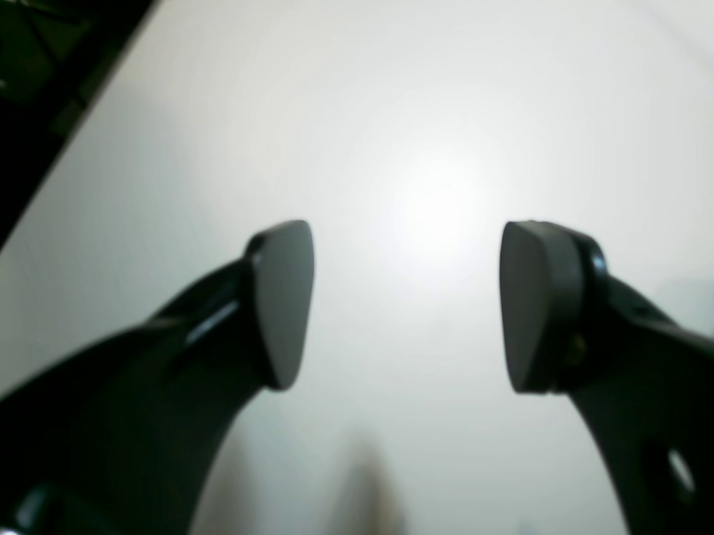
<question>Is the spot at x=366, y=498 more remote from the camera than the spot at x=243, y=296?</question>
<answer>yes</answer>
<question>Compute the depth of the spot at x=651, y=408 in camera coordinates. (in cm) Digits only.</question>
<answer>6.2</answer>
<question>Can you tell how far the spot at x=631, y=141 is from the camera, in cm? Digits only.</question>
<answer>26.3</answer>
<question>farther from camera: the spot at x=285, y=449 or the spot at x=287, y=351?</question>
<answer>spot at x=285, y=449</answer>
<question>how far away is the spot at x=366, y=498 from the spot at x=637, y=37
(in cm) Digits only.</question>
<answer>37.9</answer>
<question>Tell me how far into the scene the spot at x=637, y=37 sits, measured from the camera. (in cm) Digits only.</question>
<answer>29.0</answer>
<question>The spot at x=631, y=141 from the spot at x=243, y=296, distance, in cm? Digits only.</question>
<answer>29.7</answer>
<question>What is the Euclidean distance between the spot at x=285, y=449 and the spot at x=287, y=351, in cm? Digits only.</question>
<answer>15.3</answer>
